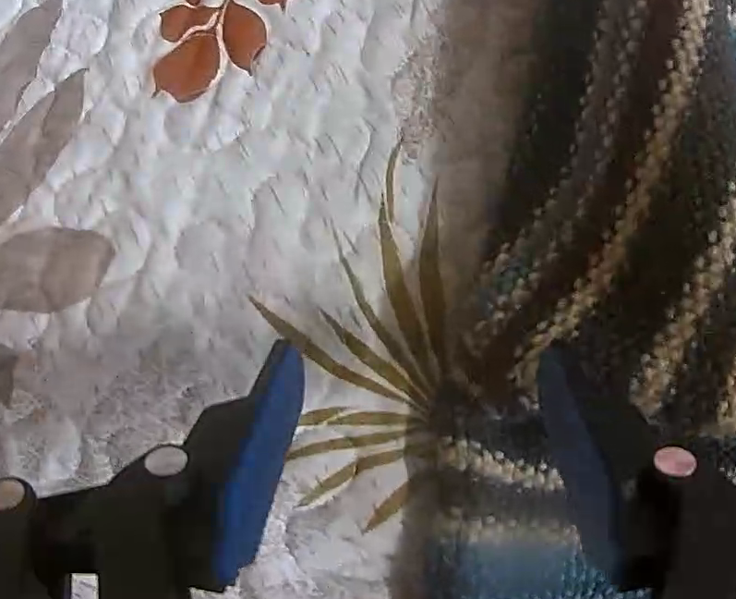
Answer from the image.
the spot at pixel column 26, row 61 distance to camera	164 mm
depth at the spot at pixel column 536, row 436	153 mm
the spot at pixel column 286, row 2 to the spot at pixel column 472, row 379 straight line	136 mm
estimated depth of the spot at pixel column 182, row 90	166 mm
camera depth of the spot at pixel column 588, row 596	145 mm
